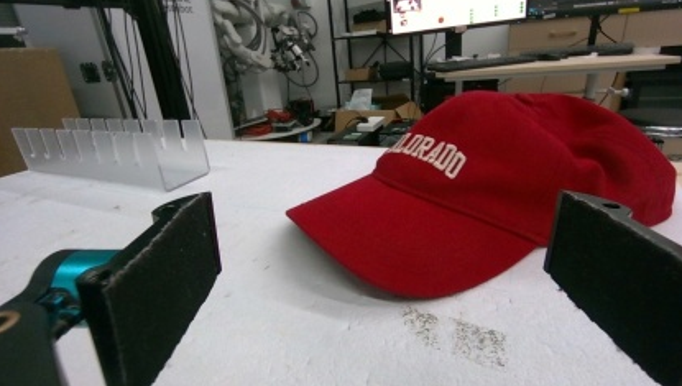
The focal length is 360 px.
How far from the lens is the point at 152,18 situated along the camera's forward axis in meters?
1.32

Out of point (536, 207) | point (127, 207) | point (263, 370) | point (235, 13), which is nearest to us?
point (263, 370)

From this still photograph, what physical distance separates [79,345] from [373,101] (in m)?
3.03

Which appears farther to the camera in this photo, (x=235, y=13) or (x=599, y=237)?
(x=235, y=13)

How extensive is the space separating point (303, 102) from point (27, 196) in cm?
325.8

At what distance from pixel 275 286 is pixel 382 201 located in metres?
0.09

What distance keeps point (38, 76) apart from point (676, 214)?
2.18 metres

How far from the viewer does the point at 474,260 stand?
21.1 centimetres

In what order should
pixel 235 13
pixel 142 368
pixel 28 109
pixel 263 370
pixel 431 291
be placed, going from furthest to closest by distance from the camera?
pixel 235 13
pixel 28 109
pixel 431 291
pixel 263 370
pixel 142 368

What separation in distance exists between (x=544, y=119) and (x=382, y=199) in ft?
0.52

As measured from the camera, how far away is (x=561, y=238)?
91mm

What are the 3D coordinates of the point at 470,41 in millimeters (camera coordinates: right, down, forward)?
(1022, -1190, 2786)

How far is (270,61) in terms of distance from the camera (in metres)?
3.12

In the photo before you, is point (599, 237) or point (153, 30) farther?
point (153, 30)

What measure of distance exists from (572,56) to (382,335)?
1883 mm

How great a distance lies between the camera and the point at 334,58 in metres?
3.49

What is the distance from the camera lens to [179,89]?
4.779 ft

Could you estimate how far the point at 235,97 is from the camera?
3.26m

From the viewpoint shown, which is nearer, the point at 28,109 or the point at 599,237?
the point at 599,237

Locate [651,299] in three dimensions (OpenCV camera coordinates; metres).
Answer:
(0.058, 0.020, 0.066)

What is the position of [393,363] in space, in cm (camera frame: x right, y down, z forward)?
(2.4, 7.8, 16.2)

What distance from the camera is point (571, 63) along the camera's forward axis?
4.780 feet

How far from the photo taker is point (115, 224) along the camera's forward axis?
0.32 m
